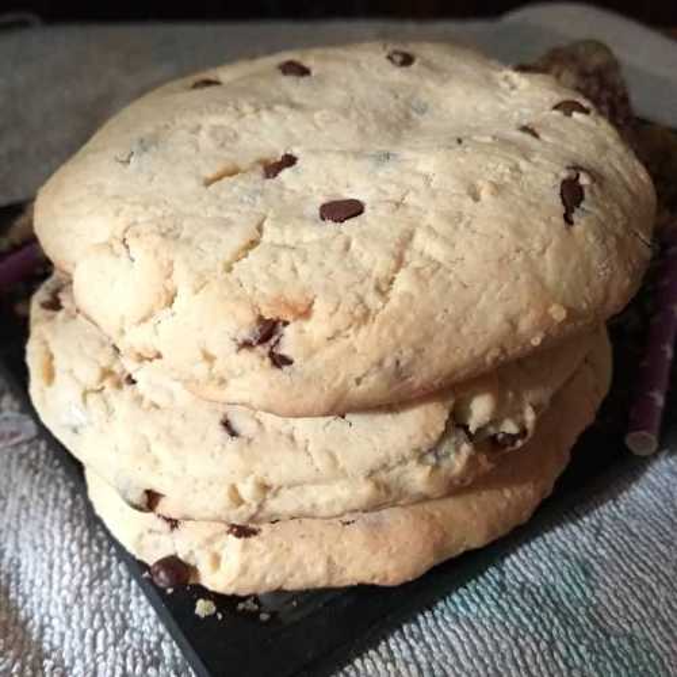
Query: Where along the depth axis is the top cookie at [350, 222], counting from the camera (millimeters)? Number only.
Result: 256
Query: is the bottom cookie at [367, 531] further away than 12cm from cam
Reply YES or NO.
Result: YES
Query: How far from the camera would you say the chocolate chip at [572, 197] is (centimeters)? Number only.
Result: 26.3
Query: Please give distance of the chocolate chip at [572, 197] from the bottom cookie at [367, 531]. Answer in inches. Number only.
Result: 2.6
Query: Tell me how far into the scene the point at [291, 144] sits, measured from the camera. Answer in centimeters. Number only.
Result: 28.1
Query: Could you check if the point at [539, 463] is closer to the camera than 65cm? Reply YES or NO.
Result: YES
